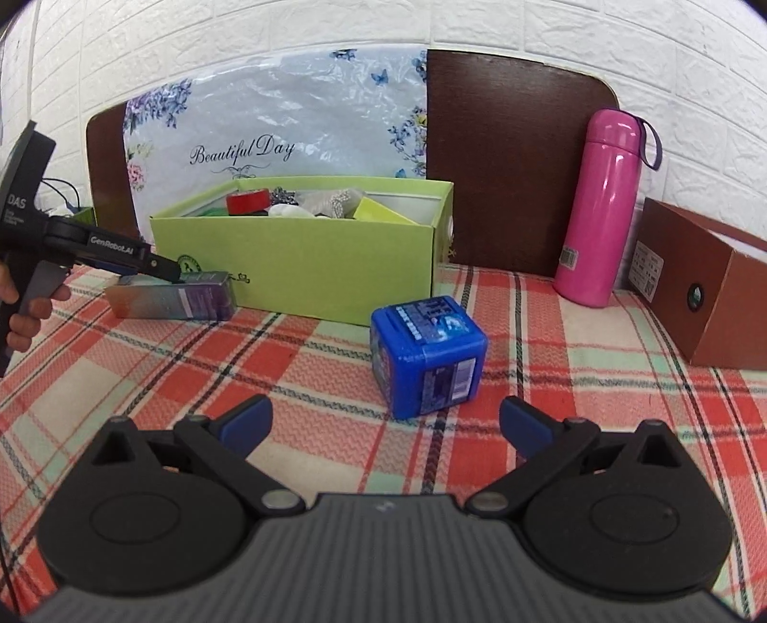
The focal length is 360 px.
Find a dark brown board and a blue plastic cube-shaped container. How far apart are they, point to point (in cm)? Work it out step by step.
Dark brown board: pixel (508, 158), depth: about 33.8 cm
Blue plastic cube-shaped container: pixel (429, 352), depth: about 19.0 cm
Gap in the image plane: about 21.4 cm
Depth gap = 33.8 - 19.0 = 14.8 cm
Straight-line distance = sqrt(gap in the image plane^2 + depth gap^2) = sqrt(21.4^2 + 14.8^2) = 26.0 cm
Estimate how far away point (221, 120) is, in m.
0.383
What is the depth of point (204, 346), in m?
0.265
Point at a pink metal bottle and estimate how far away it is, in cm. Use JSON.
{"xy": [602, 211], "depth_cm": 28.0}
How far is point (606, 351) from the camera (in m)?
0.253
